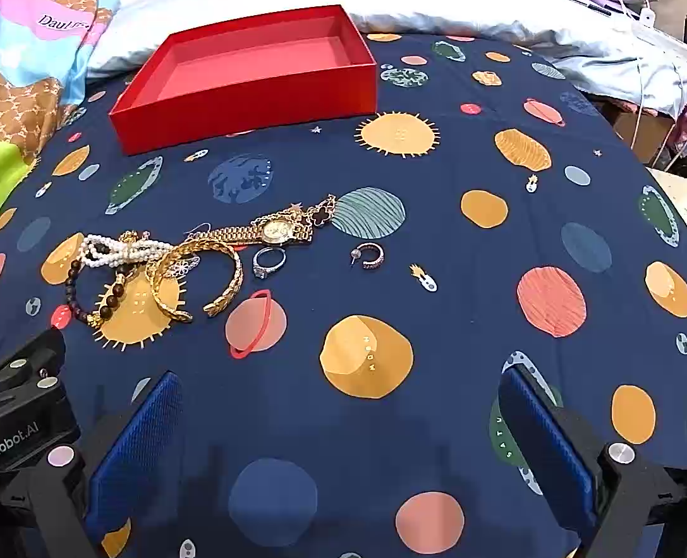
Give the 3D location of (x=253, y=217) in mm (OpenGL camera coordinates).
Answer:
(-62, 42, -261)

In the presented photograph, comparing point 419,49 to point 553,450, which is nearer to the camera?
point 553,450

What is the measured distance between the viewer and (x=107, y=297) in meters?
0.223

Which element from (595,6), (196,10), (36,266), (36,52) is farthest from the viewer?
(595,6)

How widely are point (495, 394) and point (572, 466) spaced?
0.117 meters

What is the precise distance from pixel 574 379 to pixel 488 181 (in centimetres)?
15.8

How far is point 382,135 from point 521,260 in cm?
15.5

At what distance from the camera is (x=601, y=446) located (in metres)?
0.069

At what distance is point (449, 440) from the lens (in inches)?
6.62

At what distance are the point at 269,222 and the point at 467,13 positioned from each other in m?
0.464

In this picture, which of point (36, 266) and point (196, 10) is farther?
point (196, 10)

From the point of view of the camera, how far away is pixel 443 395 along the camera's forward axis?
0.596 ft

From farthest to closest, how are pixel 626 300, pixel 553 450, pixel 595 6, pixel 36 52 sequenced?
1. pixel 595 6
2. pixel 36 52
3. pixel 626 300
4. pixel 553 450

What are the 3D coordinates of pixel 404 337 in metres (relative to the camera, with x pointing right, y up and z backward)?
(0.032, -0.031, -0.201)

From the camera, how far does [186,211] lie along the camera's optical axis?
267 mm

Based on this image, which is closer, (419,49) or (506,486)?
(506,486)

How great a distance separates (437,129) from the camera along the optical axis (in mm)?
311

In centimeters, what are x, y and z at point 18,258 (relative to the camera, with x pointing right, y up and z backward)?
(-28.1, 1.5, -25.2)

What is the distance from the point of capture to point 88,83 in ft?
1.486

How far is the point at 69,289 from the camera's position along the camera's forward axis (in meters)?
0.226

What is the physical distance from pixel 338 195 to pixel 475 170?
0.107m

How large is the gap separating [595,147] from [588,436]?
1.092ft

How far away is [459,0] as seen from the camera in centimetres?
50.1
